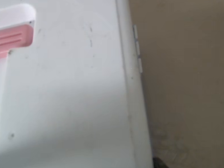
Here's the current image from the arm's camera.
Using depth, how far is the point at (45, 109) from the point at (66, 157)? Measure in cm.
The point at (45, 109) and the point at (66, 157) are 2.2 cm apart.

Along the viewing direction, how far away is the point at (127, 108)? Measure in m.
Relative to the camera, the point at (127, 108) sits at a depth of 0.089 m.

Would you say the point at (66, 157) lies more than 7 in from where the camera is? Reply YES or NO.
NO

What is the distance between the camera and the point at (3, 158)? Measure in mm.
The point at (3, 158) has a depth from the camera of 82 mm.

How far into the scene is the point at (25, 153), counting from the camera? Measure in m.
The depth of the point at (25, 153) is 0.083 m.

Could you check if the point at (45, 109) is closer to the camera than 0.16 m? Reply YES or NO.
YES

